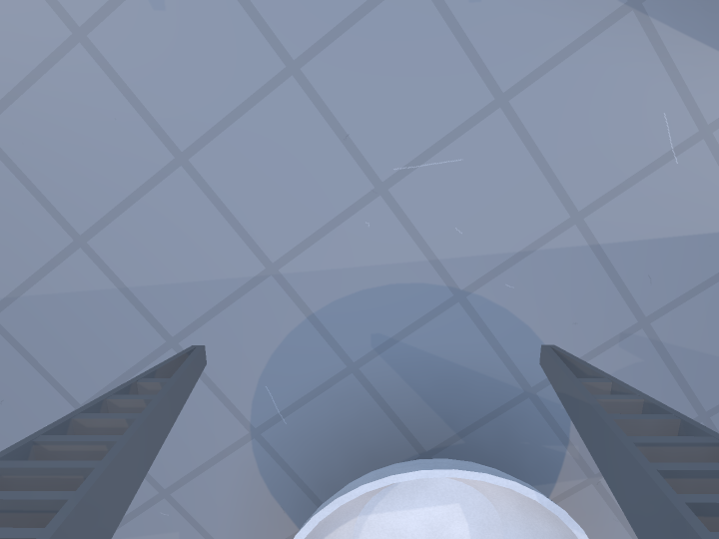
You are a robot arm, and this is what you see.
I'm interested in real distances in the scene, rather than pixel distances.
What's the as-the-crow-flies distance from pixel <546, 306> to pixel <23, 210>?

7.3 inches.

Tell me how far into the scene pixel <491, 242> sits, measured from the camera.

7.3 inches.

What distance separates pixel <409, 87> from the camera?

6.7 inches.

Measure the straight-line distance from pixel <271, 174> to pixel <23, 384>.

5.0 inches.

dist pixel <491, 242> to pixel <107, 148>?

5.2 inches.

4 inches — is pixel <23, 210> closer than that to the camera? True or false?

False.

Distance of pixel <23, 384> from camera < 4 inches? True or false?

False.

